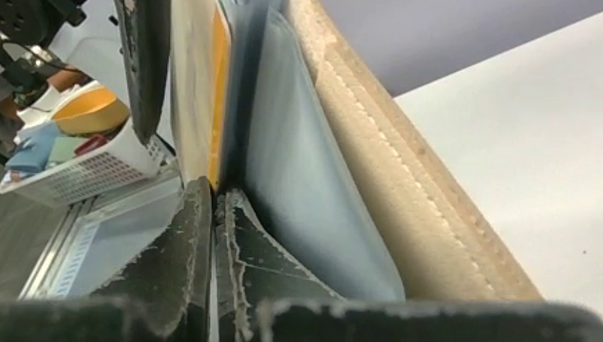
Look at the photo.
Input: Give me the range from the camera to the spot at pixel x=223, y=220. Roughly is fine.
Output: 0.12 meters
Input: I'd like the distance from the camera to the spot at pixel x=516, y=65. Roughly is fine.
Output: 0.67 meters
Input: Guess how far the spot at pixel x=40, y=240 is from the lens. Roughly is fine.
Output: 2.90 meters
